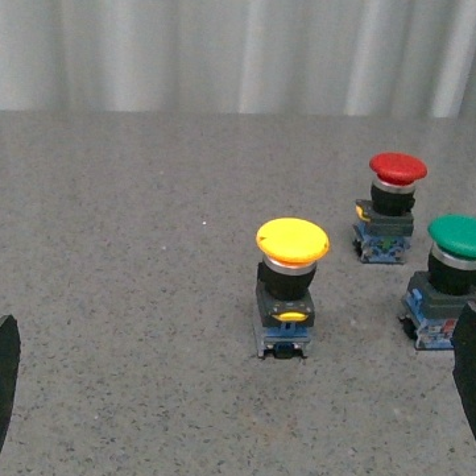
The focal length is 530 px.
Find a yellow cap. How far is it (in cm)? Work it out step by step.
Location: (292, 241)
Edge pixels: (256, 241), (328, 241)
Span in pixels = 328 - 256 = 72 px
Actual span ≈ 3.8 cm
Depth = focal length × actual span / span in pixels = 530 × 3.8 / 72 = 28.0 cm
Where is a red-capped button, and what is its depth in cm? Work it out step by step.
Location: (397, 169)
Edge pixels: (372, 169), (426, 169)
Span in pixels = 426 - 372 = 54 px
Actual span ≈ 3.6 cm
Depth = focal length × actual span / span in pixels = 530 × 3.6 / 54 = 35.3 cm
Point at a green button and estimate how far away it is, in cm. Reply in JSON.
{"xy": [464, 236], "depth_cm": 28.1}
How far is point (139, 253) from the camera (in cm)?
39.8
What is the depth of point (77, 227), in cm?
43.0
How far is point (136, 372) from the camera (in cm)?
29.3
